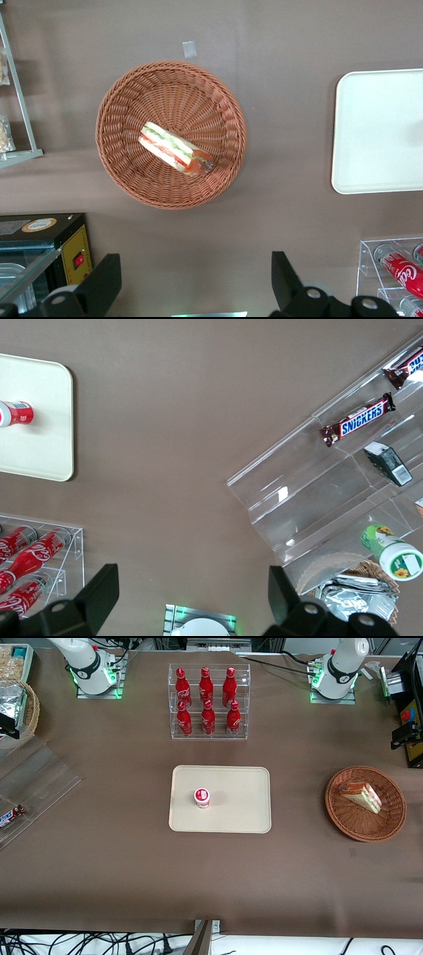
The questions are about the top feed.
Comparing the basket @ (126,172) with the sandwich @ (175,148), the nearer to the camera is the sandwich.
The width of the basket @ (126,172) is 0.297 meters.
